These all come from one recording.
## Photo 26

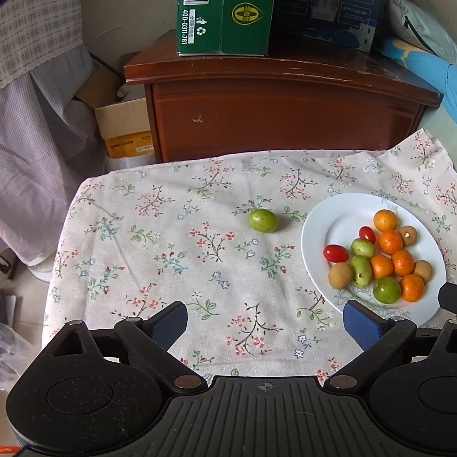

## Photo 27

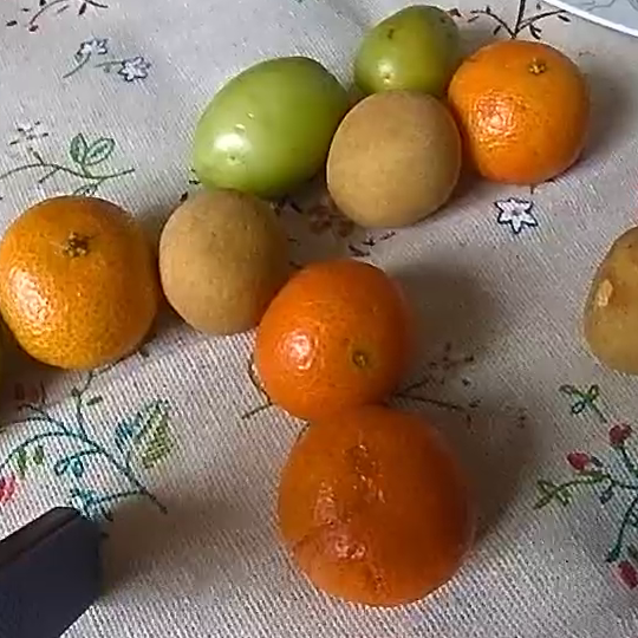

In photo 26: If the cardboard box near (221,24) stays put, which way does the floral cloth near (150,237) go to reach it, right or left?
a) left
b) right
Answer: b
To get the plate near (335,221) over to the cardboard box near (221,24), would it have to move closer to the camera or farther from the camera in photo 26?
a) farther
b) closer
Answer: b
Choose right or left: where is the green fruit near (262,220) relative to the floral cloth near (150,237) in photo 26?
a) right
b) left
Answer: a
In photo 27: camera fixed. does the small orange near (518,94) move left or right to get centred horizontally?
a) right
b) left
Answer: b
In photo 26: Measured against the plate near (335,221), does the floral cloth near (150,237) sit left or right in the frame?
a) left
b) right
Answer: a
